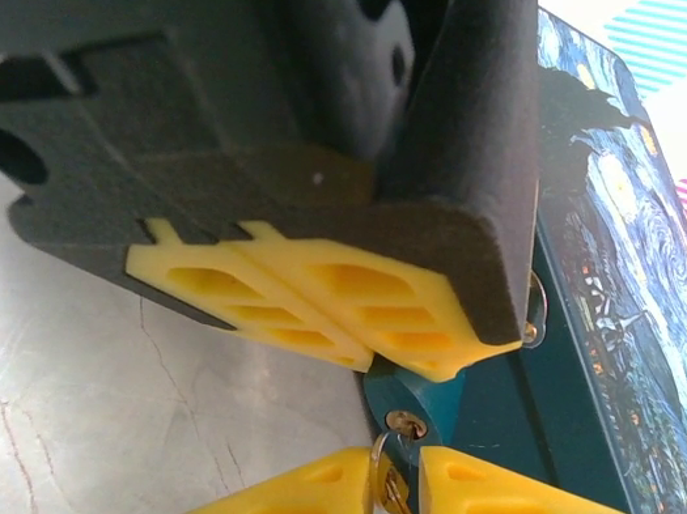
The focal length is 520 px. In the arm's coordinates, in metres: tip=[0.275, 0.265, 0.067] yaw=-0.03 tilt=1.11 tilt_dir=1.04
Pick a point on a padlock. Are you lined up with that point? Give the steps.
Padlock: pixel (435, 390)
Where the gripper would land if lowered straight down: (245, 488)
Error right in the picture ~ 0.007 m
Error up in the picture ~ 0.015 m
Picture right, in the arm's axes = (cos(yaw), sin(yaw)) = (cos(-0.03), sin(-0.03)) = (1.000, -0.030)
Picture up, in the arm's axes = (-sin(yaw), cos(yaw)) = (0.030, 1.000)
Move = error right * picture right + error up * picture up = 0.007 * (1.000, -0.030) + 0.015 * (0.030, 1.000) = (0.007, 0.015) m
Target = tip + move = (0.275, 0.265) + (0.007, 0.015) = (0.282, 0.280) m
Distance to move = sqrt(0.007**2 + 0.015**2) = 0.017 m
Lined up (within 0.02 m)? 0.017 < 0.02, so yes
